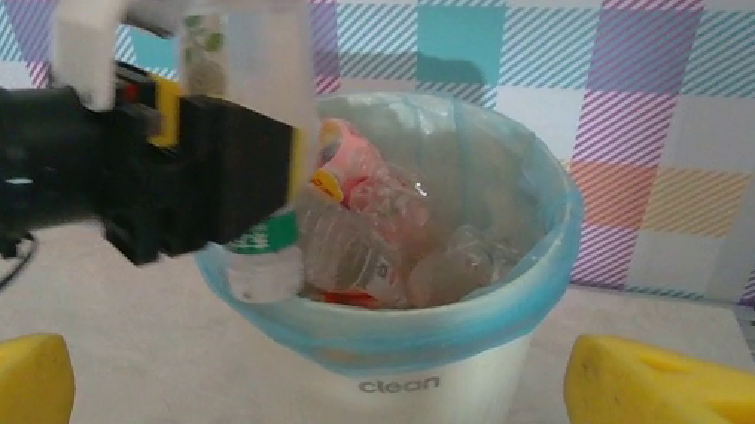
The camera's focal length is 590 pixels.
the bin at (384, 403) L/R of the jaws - Right.
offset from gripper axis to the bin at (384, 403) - Right: 4.5 centimeters, down: 23.8 centimeters.
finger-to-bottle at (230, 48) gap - 16.8 centimeters.
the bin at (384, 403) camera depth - 37.1 centimeters.
